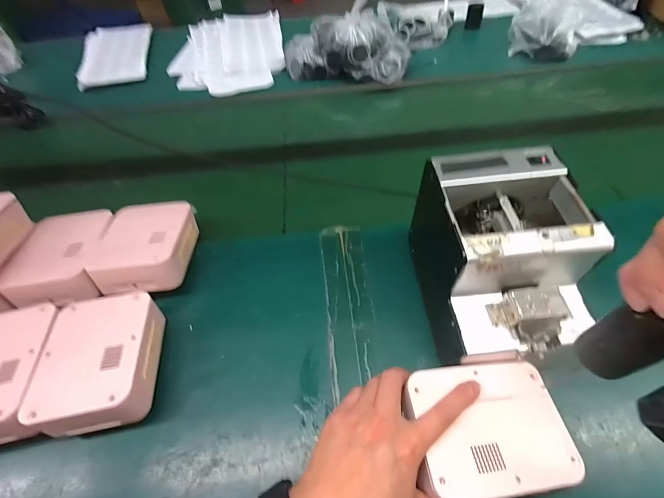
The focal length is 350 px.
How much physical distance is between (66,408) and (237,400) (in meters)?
0.149

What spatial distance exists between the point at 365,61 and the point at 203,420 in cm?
68.7

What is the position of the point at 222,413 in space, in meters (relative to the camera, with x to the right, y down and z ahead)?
(-0.113, 0.170, 0.359)

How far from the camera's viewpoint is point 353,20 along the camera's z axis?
699 mm

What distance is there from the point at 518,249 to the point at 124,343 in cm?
37.5

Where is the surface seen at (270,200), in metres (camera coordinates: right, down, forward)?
(-0.103, -0.081, 0.577)

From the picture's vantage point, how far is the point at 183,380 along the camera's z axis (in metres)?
0.378

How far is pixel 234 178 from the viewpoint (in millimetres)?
545

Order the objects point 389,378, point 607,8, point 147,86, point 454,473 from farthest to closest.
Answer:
point 607,8, point 147,86, point 389,378, point 454,473

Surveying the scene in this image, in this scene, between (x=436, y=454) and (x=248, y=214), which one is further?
(x=248, y=214)

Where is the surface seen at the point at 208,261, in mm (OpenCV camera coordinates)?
(-169, 17, 473)

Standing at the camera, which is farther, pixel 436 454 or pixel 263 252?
pixel 263 252

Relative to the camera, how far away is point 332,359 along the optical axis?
385 millimetres

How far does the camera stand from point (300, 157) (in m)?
0.613

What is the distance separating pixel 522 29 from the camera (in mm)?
765

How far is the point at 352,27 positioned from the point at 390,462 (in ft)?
2.460

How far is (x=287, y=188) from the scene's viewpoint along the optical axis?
59.8 cm

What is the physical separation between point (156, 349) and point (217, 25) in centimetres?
92.9

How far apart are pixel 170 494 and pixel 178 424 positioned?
0.059m

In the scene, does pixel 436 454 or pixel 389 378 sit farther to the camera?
pixel 389 378

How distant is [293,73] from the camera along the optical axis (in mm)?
754

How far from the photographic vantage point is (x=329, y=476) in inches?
9.99

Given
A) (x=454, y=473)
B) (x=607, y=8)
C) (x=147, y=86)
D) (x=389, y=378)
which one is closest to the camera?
(x=454, y=473)
